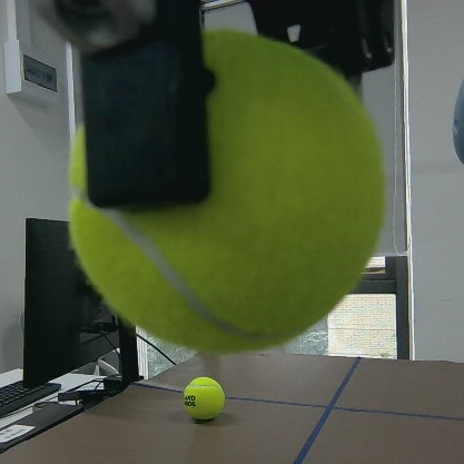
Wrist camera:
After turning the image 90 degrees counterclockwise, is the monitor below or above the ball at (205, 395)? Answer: Below.
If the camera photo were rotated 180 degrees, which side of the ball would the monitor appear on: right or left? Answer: Right.
